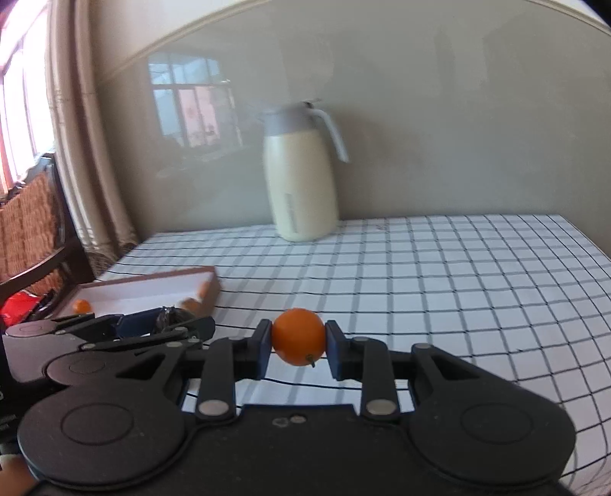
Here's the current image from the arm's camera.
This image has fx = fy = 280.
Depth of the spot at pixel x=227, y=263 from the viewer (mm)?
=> Around 546mm.
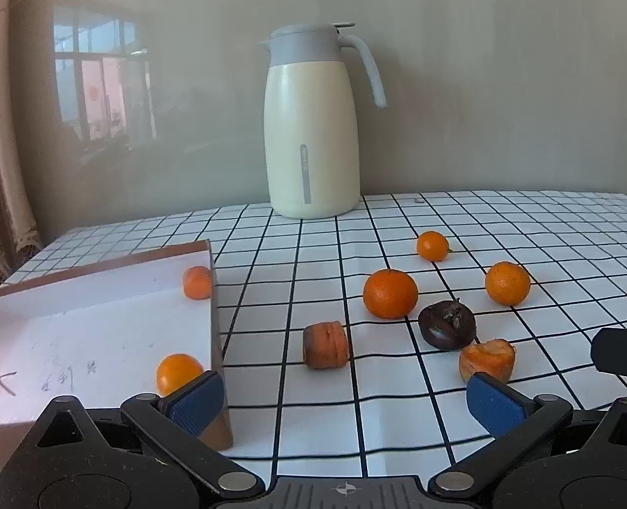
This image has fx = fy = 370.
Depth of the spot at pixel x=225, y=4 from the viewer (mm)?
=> Around 491mm.
